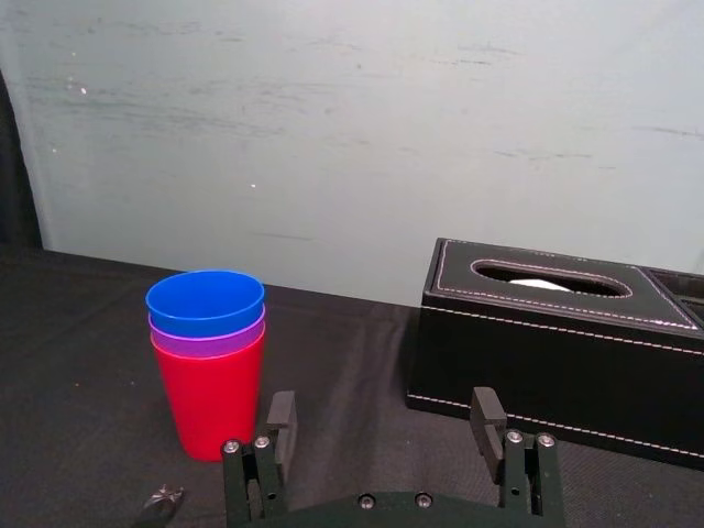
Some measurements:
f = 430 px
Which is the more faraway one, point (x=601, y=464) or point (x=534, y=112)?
point (x=534, y=112)

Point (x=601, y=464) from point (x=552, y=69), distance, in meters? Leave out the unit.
0.555

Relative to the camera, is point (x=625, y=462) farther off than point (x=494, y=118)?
No

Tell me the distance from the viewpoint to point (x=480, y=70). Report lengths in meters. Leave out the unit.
0.641

